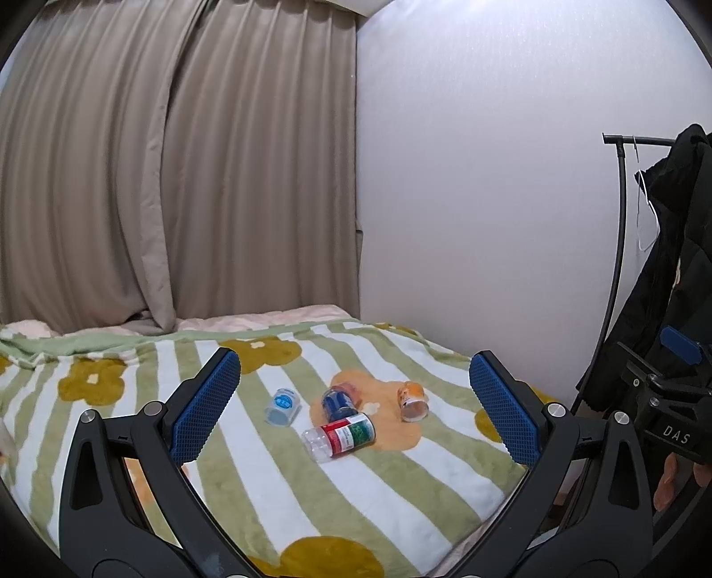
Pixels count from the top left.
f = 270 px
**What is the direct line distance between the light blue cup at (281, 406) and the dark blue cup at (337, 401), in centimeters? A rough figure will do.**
12 cm

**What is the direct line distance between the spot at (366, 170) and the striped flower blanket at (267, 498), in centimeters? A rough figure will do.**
129 cm

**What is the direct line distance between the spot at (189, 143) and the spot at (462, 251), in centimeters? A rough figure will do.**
117 cm

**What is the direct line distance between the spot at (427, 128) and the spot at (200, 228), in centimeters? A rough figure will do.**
100 cm

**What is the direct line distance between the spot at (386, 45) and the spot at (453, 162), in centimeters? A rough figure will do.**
81 cm

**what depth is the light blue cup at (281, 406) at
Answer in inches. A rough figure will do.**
20 in

